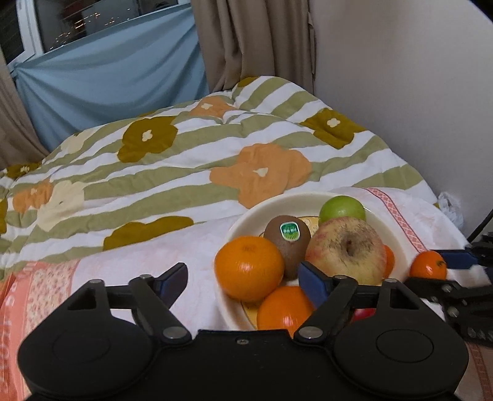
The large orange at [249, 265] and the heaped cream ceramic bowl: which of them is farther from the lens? The heaped cream ceramic bowl
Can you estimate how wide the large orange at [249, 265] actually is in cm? 5.6 centimetres
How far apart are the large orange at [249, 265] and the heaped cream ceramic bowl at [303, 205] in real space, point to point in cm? 12.5 centimetres
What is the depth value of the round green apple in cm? 22.1 centimetres
